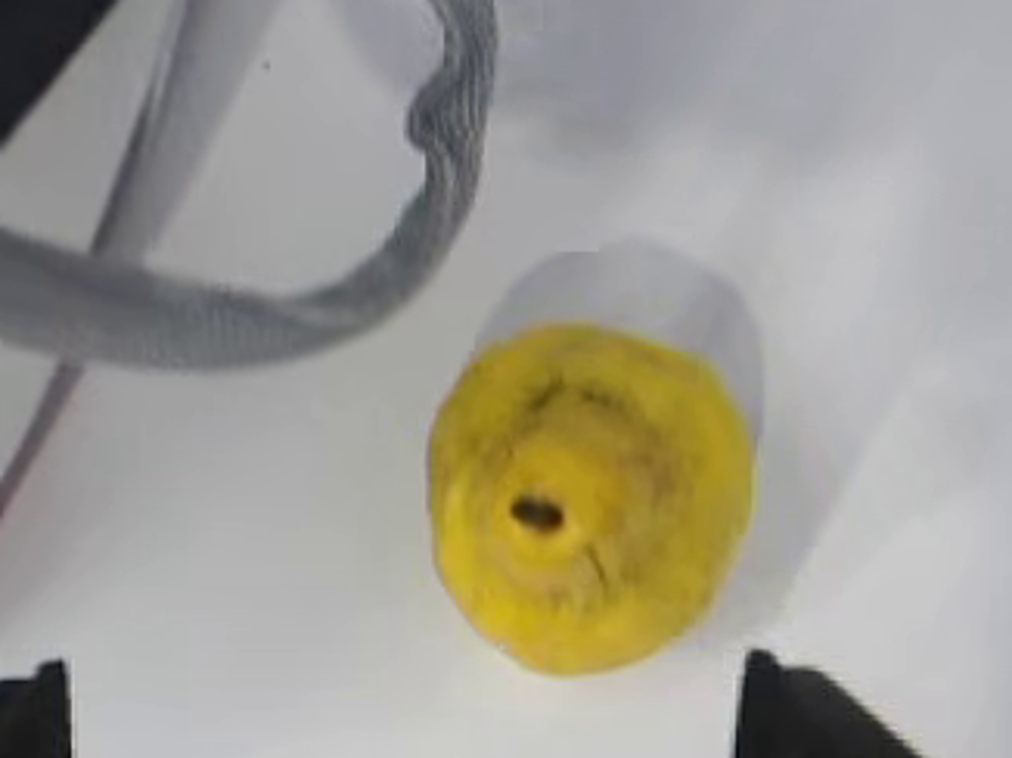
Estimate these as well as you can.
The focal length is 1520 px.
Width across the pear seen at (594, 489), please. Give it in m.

Approx. 0.067 meters.

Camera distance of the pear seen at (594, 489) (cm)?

Approx. 29.4 centimeters.

